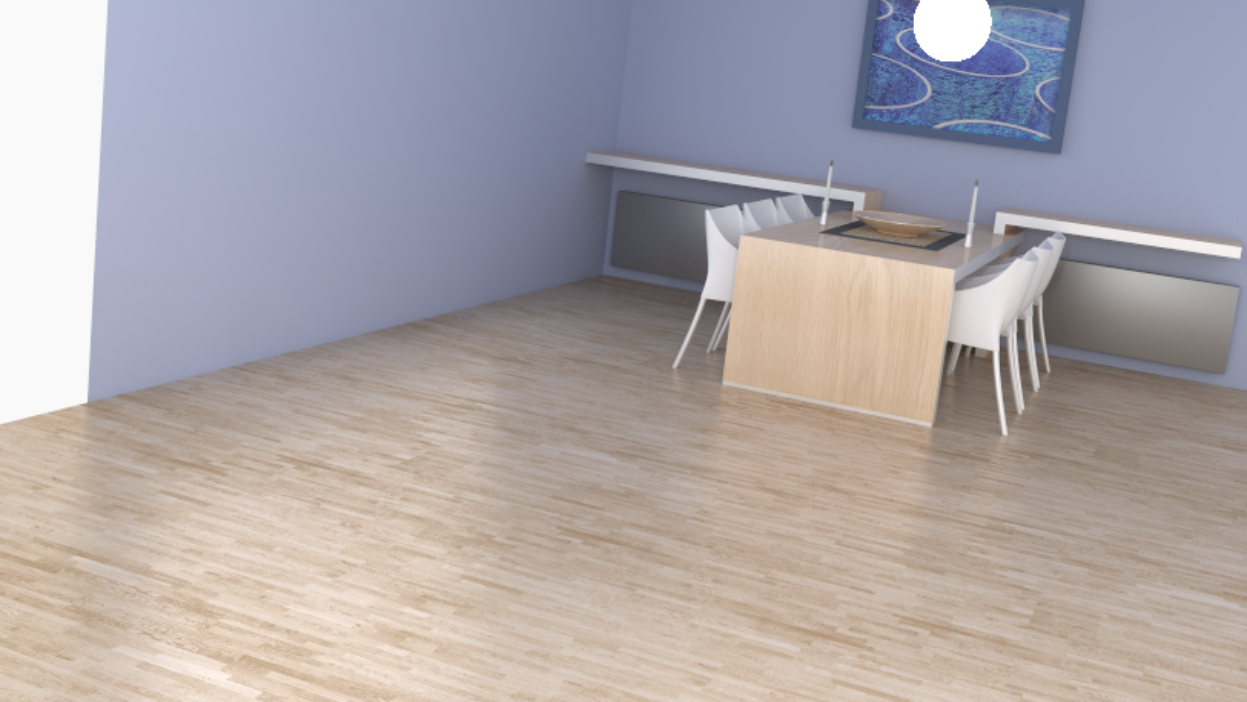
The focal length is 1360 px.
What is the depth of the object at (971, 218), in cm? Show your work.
Edge pixels: (977, 183), (967, 248)
Physical span ~ 33.3 cm
Apparent span = sqrt((977 - 967)**2 + (248 - 183)**2) = 66 px
Depth = focal length * physical span / apparent span = 1360 * 33.3 / 66 = 686.2 cm
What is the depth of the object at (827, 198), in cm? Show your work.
Edge pixels: (831, 161), (822, 227)
Physical span ~ 35.2 cm
Apparent span = sqrt((831 - 822)**2 + (227 - 161)**2) = 67 px
Depth = focal length * physical span / apparent span = 1360 * 35.2 / 67 = 714.5 cm
